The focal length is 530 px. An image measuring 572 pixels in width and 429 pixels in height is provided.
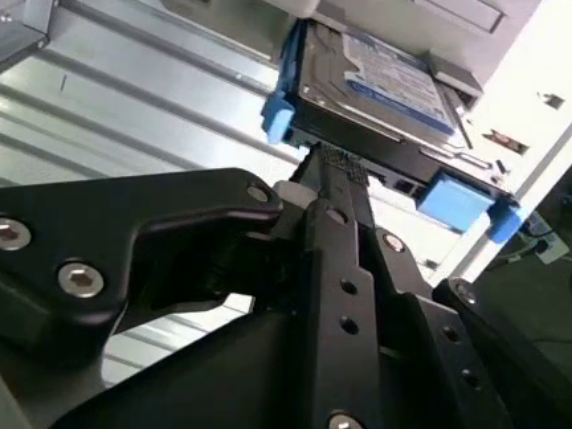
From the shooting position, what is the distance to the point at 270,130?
0.202m

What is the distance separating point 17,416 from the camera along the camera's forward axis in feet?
0.213

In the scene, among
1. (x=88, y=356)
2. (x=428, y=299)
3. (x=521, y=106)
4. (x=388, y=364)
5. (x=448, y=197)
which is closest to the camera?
(x=88, y=356)

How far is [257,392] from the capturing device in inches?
2.98

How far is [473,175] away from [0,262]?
19.2cm

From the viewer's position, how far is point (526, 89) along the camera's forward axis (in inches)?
13.91

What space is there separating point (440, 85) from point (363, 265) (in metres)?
0.210

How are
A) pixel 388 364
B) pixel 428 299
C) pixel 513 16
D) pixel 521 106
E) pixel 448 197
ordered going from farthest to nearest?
pixel 521 106 > pixel 513 16 > pixel 448 197 > pixel 428 299 > pixel 388 364

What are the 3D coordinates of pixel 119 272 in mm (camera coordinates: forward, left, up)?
(78, 24, -8)

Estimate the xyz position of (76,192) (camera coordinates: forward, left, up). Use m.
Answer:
(0.089, 0.035, 0.004)

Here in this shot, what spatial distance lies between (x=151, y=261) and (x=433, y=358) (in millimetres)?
54

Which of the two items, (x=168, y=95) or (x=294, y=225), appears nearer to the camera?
(x=294, y=225)

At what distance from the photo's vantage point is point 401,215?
41.6 cm

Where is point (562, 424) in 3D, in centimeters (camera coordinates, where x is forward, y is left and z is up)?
(9.6, -5.1, -3.9)

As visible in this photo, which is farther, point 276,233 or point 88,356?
point 276,233

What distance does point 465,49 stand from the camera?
0.331 meters

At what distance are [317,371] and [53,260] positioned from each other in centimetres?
4.0

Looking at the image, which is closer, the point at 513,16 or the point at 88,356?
the point at 88,356

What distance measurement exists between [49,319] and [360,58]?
23.9 cm

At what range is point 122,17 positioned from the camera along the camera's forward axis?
13.49 inches

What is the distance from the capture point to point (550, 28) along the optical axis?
33.0 cm

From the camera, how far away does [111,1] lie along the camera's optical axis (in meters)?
0.337
